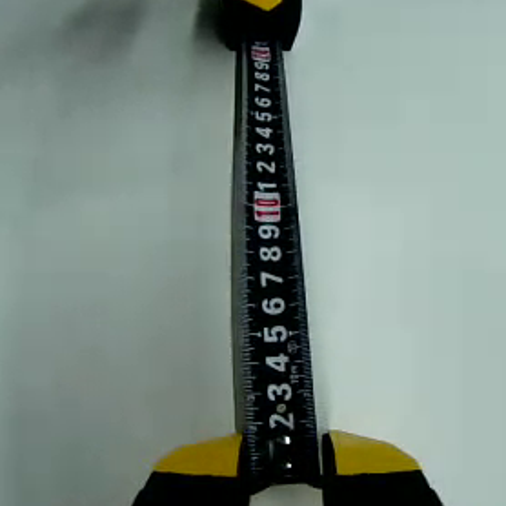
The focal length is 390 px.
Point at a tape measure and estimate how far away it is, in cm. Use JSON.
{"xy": [273, 359], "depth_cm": 11.9}
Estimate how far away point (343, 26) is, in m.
0.224
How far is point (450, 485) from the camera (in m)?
0.125
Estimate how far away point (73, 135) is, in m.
0.171
